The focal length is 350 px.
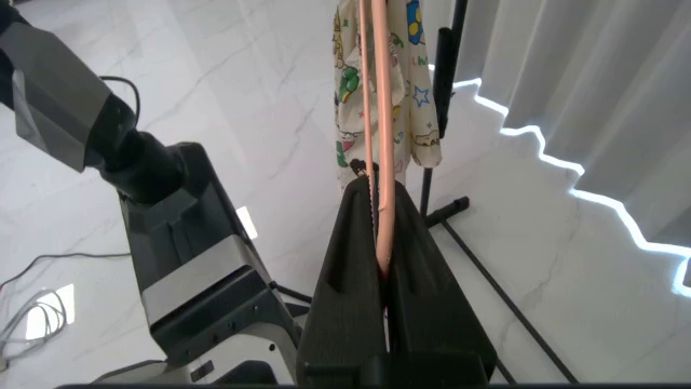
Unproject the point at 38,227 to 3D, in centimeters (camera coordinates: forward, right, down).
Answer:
(147.7, -129.0, 14.4)

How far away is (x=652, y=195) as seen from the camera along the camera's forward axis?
1000 mm

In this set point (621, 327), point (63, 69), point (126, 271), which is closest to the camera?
point (63, 69)

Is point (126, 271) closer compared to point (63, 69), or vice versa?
point (63, 69)

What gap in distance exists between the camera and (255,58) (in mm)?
1926

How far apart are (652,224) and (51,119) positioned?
1422 millimetres

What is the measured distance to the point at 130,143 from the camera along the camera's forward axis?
0.442 meters

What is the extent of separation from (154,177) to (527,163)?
128.5cm

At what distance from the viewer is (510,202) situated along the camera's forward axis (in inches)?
49.64

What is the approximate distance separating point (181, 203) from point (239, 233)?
107 mm

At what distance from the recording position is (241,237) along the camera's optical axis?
18.06 inches

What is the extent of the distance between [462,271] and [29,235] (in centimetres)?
175.0

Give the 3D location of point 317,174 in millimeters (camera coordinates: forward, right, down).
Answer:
(1422, -94, -79)

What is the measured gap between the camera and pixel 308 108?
64.63 inches

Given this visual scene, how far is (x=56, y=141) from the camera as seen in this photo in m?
0.390

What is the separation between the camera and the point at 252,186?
1.439m

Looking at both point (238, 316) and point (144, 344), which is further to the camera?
point (144, 344)

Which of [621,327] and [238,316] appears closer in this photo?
[238,316]

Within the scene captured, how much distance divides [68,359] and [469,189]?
4.885 ft

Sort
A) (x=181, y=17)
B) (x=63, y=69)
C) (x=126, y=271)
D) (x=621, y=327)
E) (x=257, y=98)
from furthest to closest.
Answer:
(x=181, y=17) → (x=257, y=98) → (x=126, y=271) → (x=621, y=327) → (x=63, y=69)

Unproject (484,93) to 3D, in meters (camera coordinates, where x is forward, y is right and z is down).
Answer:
(1.525, 0.627, -0.440)

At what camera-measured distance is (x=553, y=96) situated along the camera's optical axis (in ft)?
4.205

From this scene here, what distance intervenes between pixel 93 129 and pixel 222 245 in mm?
197
